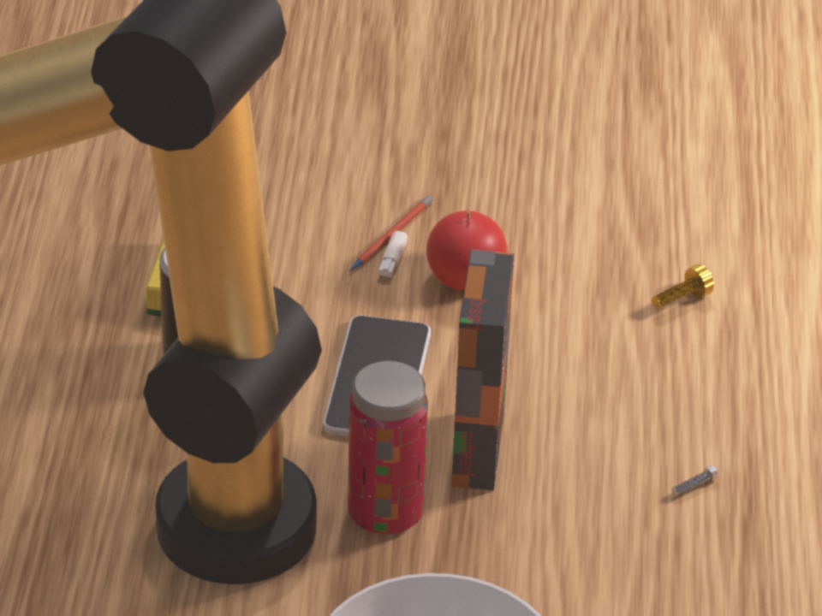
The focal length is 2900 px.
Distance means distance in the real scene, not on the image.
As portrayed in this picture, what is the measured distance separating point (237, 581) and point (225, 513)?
0.056m

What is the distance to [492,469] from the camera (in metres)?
2.363

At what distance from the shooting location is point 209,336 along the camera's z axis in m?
2.157

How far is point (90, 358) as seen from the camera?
2.489 m

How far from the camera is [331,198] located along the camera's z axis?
266.4 cm

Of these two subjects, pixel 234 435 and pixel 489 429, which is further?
pixel 489 429

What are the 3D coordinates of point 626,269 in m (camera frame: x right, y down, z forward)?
(0.193, -0.035, 2.598)

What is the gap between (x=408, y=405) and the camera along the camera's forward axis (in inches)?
88.53

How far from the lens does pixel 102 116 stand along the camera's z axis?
2041 mm

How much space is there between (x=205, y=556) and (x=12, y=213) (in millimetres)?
502

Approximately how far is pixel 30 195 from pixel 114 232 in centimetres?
9.5

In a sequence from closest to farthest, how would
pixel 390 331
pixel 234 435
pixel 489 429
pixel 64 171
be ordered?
1. pixel 234 435
2. pixel 489 429
3. pixel 390 331
4. pixel 64 171

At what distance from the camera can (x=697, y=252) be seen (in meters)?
2.618

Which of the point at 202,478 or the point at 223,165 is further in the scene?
the point at 202,478

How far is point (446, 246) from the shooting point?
8.300 feet

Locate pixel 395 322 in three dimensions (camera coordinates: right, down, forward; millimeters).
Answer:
(-14, 12, 2523)

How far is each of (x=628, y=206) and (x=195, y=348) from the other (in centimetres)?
62.5
